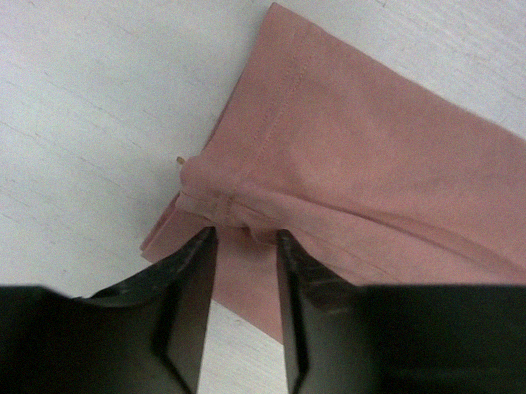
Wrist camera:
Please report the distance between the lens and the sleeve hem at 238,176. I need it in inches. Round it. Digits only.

7

